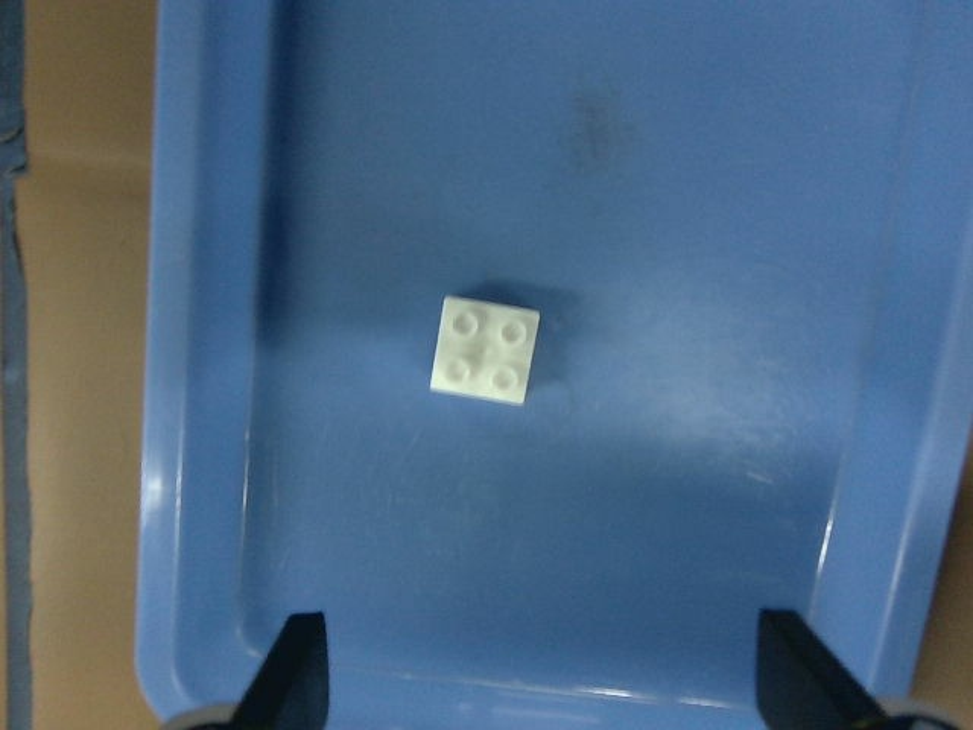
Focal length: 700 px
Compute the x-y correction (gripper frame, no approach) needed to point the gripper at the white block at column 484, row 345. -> 0.015 metres to the left, then 0.056 metres up
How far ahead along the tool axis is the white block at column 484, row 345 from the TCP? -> about 0.085 metres
